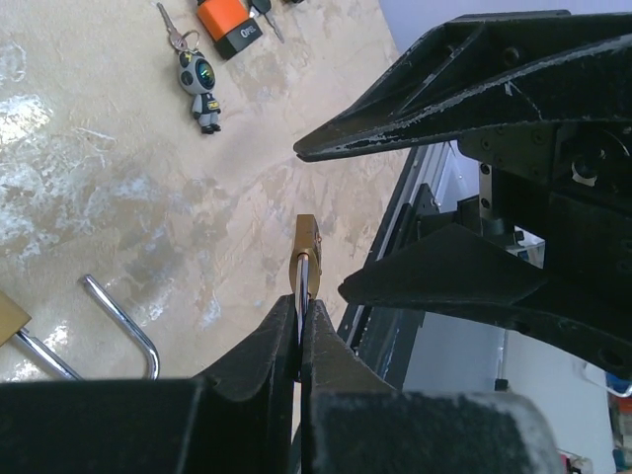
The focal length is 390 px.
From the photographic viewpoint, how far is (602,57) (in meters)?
0.095

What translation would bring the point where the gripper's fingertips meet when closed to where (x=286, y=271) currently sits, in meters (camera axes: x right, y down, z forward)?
(-0.024, 0.004, 0.206)

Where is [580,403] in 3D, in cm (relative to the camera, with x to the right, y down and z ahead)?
(57.6, 36.4, 84.9)

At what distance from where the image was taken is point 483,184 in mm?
190

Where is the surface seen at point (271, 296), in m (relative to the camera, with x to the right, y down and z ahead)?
(-0.044, 0.049, 0.334)

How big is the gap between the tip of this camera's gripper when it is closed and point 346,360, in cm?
6.5

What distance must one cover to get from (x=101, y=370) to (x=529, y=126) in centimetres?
24.7

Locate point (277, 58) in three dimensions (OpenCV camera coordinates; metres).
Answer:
(-0.044, -0.180, 0.379)

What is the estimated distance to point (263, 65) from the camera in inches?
14.17

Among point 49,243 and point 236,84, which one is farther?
point 236,84

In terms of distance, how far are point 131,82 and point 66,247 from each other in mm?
117

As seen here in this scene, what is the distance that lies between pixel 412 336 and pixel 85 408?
53.4 centimetres

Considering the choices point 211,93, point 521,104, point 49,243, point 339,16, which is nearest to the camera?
point 521,104

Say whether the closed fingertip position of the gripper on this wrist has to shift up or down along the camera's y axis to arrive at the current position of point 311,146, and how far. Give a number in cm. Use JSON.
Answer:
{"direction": "up", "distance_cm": 5.8}

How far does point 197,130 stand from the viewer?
0.292 metres

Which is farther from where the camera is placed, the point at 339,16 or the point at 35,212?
the point at 339,16

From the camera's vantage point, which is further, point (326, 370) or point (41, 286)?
point (41, 286)

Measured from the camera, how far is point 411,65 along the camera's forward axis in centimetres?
15.2

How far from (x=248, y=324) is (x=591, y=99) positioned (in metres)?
0.268

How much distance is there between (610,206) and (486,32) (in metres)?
0.075

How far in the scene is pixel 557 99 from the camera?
0.106 metres

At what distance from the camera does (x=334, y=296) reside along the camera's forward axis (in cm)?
41.1

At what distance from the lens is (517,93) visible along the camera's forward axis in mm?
110

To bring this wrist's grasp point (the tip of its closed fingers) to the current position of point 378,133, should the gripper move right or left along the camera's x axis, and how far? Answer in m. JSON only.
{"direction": "right", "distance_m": 0.027}

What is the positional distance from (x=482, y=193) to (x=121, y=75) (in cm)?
23.3

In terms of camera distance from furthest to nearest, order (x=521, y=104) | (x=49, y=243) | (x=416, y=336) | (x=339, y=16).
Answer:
(x=416, y=336) > (x=339, y=16) > (x=49, y=243) > (x=521, y=104)

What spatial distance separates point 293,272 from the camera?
14.5 centimetres
